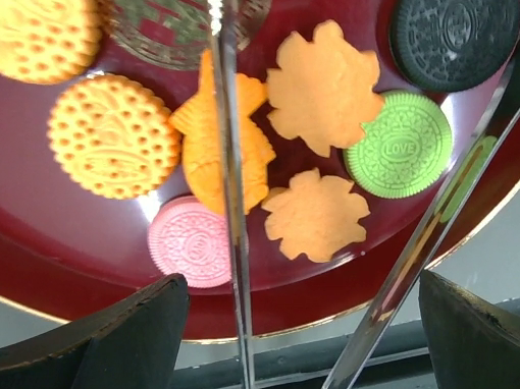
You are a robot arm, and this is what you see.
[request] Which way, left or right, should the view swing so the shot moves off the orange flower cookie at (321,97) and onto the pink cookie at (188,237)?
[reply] left
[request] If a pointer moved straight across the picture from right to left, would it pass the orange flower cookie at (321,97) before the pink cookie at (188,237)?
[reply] yes
